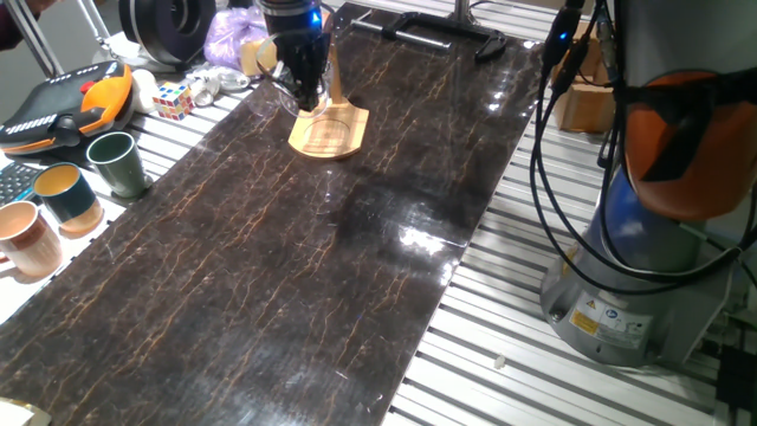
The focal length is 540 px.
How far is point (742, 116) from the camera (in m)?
0.445
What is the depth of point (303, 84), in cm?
78.6
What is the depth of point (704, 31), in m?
0.433
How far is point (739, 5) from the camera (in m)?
0.418
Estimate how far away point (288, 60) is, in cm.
73.6
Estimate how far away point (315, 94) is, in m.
0.825
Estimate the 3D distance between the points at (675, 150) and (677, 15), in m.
0.111
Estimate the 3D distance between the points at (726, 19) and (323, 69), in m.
0.532
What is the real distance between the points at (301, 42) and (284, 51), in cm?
2.8
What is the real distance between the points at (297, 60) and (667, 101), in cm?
47.5
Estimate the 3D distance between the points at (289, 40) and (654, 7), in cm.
44.1
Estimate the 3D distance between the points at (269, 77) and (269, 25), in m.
0.068
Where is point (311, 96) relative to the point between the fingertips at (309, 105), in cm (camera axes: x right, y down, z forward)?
0.5, -1.3, -1.0
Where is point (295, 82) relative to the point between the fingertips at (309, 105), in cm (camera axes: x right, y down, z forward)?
-1.5, -2.6, -4.3
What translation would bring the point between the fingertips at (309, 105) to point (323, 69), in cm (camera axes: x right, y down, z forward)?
2.5, -5.0, -2.7
